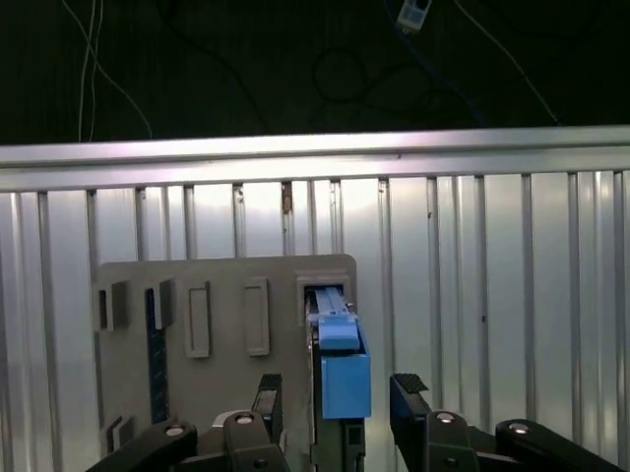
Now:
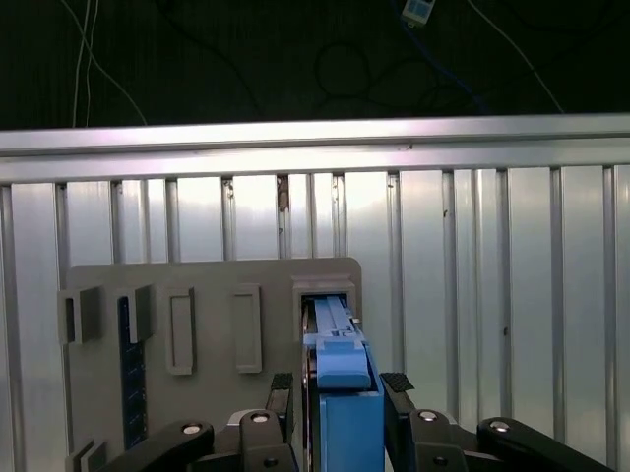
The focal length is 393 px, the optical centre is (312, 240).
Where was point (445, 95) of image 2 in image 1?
[439, 99]
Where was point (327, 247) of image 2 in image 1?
[326, 245]
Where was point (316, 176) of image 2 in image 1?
[316, 183]
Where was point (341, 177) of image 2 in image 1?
[337, 183]
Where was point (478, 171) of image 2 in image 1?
[459, 178]
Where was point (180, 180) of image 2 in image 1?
[196, 187]
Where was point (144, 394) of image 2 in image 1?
[166, 375]
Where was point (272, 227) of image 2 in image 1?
[277, 228]
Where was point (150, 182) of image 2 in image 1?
[169, 189]
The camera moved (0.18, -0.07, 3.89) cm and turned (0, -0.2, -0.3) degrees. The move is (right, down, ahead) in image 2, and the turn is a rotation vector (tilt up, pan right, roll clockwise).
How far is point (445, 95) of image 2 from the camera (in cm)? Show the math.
Same point in image 1: (439, 99)
Lens distortion: small
Corrected for the turn = (439, 99) rotated by (0, 0.2, 0.3) degrees = (441, 100)
Shift in y = 100 − 95 = 5 px, too small to triangulate
Depth ≈ 110.5 cm
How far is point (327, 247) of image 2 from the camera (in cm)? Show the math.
Same point in image 1: (326, 245)
Lens distortion: small
Corrected for the turn = (326, 245) rotated by (0, 0.2, 0.3) degrees = (327, 245)
Shift in y = 245 − 247 = -2 px, too small to triangulate
Depth ≈ 28.3 cm
